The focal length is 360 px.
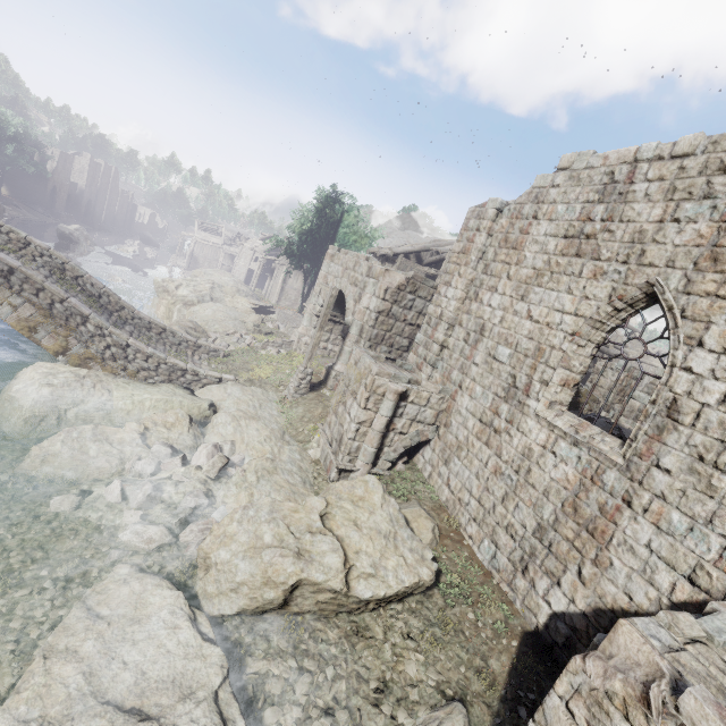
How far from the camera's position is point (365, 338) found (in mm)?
15641

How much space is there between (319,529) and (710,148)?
992 centimetres

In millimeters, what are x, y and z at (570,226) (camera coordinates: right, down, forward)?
(4950, -3268, 8680)

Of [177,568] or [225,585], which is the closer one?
[225,585]

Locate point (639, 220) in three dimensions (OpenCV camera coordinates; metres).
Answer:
(5.58, -2.88, 7.33)

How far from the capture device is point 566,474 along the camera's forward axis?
291 inches

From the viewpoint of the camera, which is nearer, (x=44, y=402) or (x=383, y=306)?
(x=44, y=402)

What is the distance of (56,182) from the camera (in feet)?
203

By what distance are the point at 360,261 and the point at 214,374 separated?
839cm

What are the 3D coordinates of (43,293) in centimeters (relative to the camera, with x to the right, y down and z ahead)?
(-1033, -226, 1174)

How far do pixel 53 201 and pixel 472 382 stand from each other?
272ft

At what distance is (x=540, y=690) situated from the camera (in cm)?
621

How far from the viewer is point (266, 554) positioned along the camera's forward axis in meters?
6.40

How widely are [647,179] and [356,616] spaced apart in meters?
10.5

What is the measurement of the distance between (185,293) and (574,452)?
28497mm

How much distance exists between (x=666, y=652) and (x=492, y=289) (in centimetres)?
843

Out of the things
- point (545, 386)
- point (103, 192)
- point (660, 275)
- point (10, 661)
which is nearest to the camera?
point (10, 661)

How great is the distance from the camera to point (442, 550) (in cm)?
866

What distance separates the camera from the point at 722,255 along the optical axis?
19.6 feet

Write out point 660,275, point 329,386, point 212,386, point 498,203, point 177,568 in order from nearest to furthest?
1. point 660,275
2. point 177,568
3. point 498,203
4. point 212,386
5. point 329,386

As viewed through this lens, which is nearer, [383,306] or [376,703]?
[376,703]

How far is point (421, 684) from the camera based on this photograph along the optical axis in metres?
6.05

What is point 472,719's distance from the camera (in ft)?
18.7
